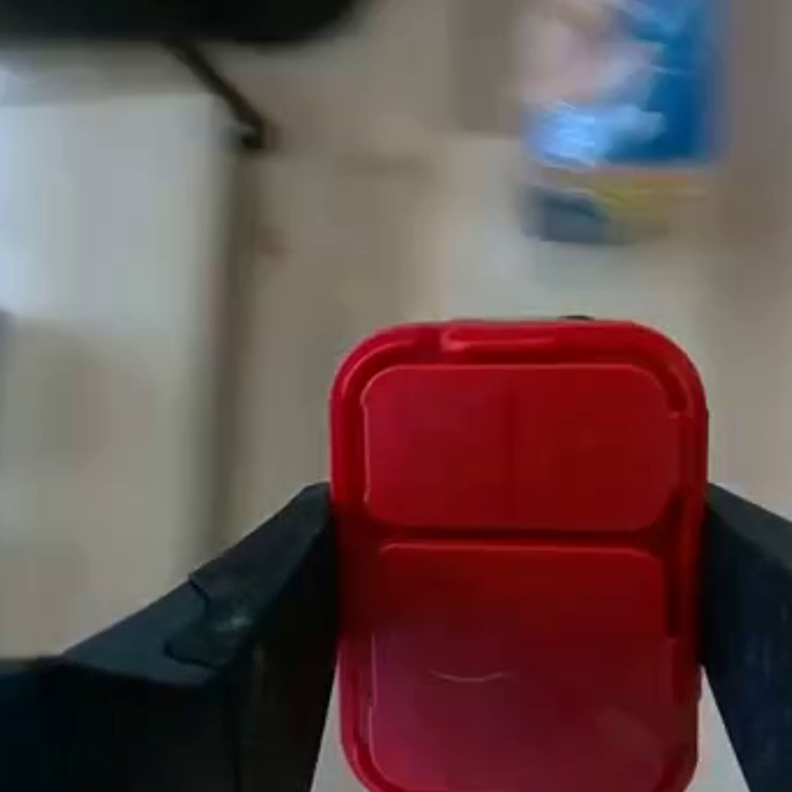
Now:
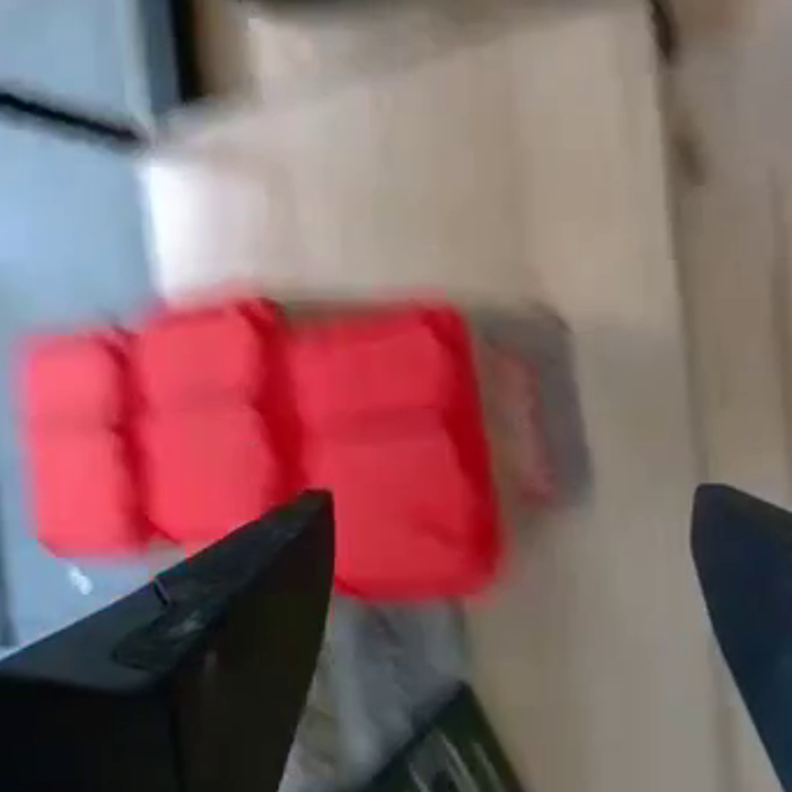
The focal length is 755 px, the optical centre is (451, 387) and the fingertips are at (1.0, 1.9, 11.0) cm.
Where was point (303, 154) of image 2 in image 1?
out of view
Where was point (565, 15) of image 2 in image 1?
[155, 94]
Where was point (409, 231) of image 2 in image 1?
out of view
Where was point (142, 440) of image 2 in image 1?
out of view
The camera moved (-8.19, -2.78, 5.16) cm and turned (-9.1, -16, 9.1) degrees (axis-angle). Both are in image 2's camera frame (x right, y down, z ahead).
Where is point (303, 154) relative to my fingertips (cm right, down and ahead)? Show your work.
Match in image 1: out of view, so can't triangulate
Depth by eye ≈ 26.8 cm
Right of the camera = (x − centre x) × depth ÷ focal length = (303 − 451) × 26.8 ÷ 755 = -5.3 cm
Down from the camera = (y − centre y) × depth ÷ focal length = (154 − 387) × 26.8 ÷ 755 = -8.3 cm
From the fingertips = (right, down, depth) − fingertips = (-5.3, -8.3, 26.8) − (1.0, 1.9, 11.0) = (-6.3, -10.2, 15.8) cm
Between the fingers? no
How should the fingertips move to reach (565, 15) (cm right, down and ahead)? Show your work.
Match in image 1: (155, 94)
Lens distortion: small
Without the rotation = (155, 94) rotated by (9.1, 16, -9.1) degrees = (316, 10)
Disparity in x = 316 − 565 = -249 px
Pixels from centre = 316 − 451 = -135 px
Depth = (focal length × move right − pixels from centre × move ahead) ÷ disparity = (755 × (-8.19) − (-135) × 5.16) ÷ (-249) = (-6183.45 − (-696.6)) ÷ (-249) = -5486.85 ÷ (-249) = 22.0 cm
Right of the camera = (x − centre x) × depth ÷ focal length = (565 − 451) × 22.0 ÷ 755 = 3.3 cm
Down from the camera = (y − centre y) × depth ÷ focal length = (15 − 387) × 22.0 ÷ 755 = -10.8 cm
From the fingertips = (right, down, depth) − fingertips = (3.3, -10.8, 22.0) − (1.0, 1.9, 11.0) = (2.3, -12.7, 11.0) cm
Between the fingers? no
